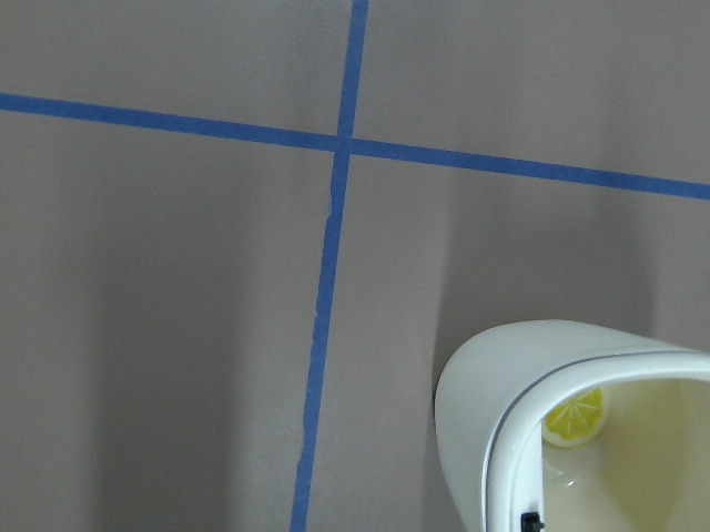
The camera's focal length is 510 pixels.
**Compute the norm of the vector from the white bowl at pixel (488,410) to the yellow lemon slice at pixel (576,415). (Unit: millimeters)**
Approx. 140 millimeters.

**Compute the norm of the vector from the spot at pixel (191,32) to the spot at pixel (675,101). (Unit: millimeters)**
Approx. 315 millimeters.

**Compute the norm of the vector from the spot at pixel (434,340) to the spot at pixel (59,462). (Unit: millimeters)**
Approx. 249 millimeters.

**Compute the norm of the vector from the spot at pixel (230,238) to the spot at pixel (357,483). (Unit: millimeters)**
Approx. 179 millimeters.

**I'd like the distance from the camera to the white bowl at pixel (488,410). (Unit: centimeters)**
Approx. 22.7 centimeters.

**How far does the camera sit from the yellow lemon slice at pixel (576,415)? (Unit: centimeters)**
Approx. 33.3 centimeters.

